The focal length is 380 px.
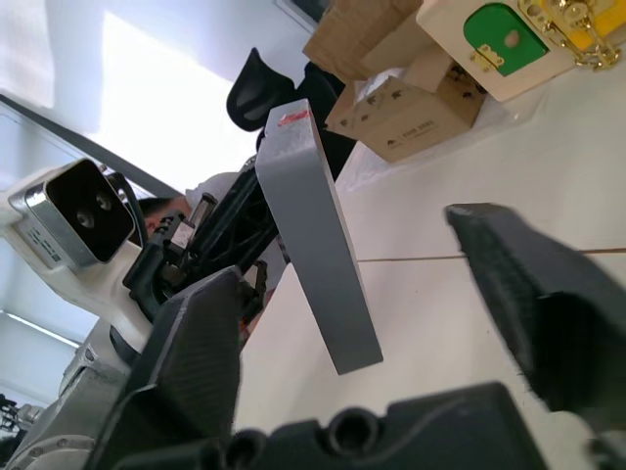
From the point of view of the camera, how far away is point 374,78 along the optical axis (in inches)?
19.67

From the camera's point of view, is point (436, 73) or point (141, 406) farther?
point (436, 73)

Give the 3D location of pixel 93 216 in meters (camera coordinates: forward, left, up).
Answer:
(0.168, 0.098, 0.007)

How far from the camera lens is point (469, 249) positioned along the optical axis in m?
0.09

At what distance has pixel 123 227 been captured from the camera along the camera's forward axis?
18.0cm

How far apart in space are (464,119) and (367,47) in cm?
21.8

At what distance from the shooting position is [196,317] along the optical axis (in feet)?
0.26

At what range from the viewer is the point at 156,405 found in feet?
0.22

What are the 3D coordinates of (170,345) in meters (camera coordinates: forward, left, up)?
(0.072, 0.027, -0.022)

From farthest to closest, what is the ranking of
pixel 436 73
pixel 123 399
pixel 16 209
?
pixel 436 73 → pixel 16 209 → pixel 123 399

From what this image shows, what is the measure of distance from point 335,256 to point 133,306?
0.12m

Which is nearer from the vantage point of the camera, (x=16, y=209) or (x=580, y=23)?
(x=16, y=209)

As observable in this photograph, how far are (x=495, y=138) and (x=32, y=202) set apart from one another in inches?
13.79

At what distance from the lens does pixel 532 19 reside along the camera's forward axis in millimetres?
291

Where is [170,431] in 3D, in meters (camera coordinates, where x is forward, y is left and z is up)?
(0.072, 0.027, -0.038)

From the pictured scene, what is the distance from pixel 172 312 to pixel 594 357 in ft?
0.26

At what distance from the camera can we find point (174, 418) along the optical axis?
0.07m

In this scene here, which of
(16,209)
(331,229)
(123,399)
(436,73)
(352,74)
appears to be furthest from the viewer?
(352,74)

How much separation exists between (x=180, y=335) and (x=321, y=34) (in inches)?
22.35

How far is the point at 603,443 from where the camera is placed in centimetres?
6.1

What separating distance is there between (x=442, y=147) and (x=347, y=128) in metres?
0.12

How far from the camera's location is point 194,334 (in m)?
0.08

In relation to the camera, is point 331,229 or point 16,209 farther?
point 16,209
